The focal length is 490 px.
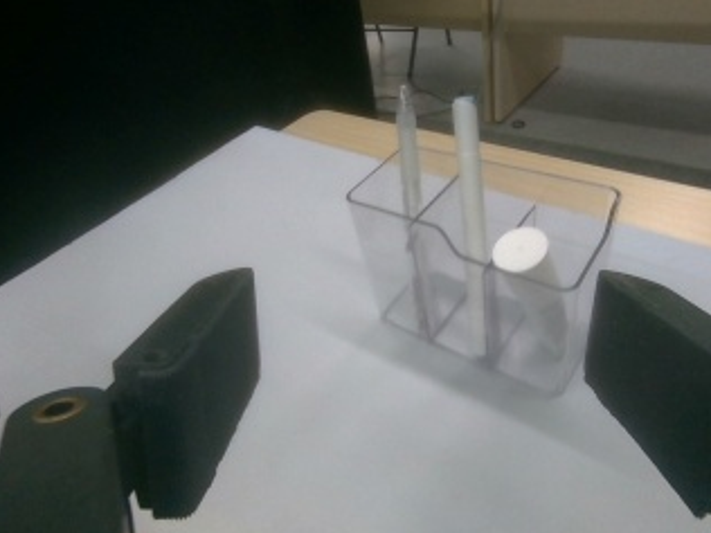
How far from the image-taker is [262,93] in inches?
45.78

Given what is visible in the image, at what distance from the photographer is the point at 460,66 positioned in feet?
7.257

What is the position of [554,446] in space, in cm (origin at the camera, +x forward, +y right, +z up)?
(24.6, 10.3, -9.3)

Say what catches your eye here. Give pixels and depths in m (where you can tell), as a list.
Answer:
- white cylinder (523,253): 0.227 m
- clear plastic organizer (565,221)

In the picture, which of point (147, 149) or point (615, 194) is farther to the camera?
point (147, 149)

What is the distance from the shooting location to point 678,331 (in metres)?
0.073

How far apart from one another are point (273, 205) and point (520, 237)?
284 mm

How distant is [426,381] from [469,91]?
1.954 meters

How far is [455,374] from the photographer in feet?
0.953

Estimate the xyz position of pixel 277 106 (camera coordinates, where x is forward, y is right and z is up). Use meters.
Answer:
(1.212, -0.190, 0.394)

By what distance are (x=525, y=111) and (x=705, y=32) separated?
63.0 centimetres

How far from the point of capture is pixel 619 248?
1.106 ft

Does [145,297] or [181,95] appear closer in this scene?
[145,297]

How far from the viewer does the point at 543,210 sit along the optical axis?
258 millimetres

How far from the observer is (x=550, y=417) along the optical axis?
25.8 cm

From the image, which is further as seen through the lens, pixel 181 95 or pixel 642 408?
pixel 181 95

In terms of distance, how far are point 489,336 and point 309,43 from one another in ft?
3.779

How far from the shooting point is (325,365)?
315 mm
